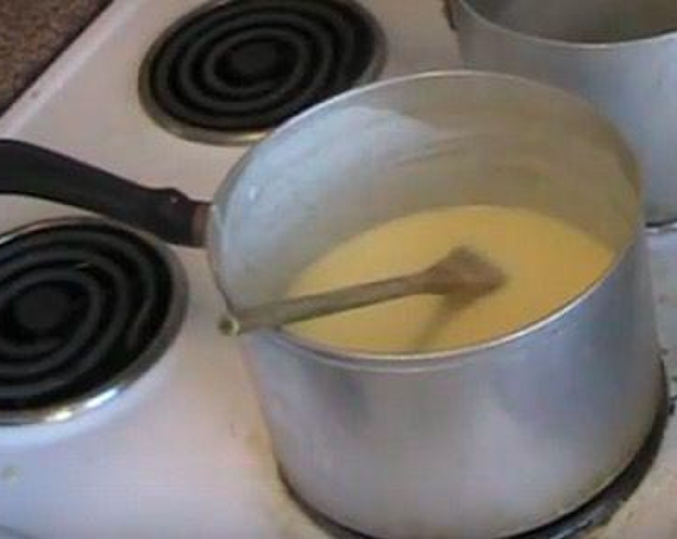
(1) From where the camera stands, is the spot at (135, 339) or the stainless steel pot rim at (413, 357) closer?
Solution: the stainless steel pot rim at (413, 357)
(2) How far is the wooden spoon handle at (322, 303) from where the picture was taken?
Solution: 1.38 m
(3) Is the wooden spoon less than 3 m out from the lens?
Solution: yep
(4) How far is the spot at (632, 263) from where the picture was taken?
Solution: 1.34 m
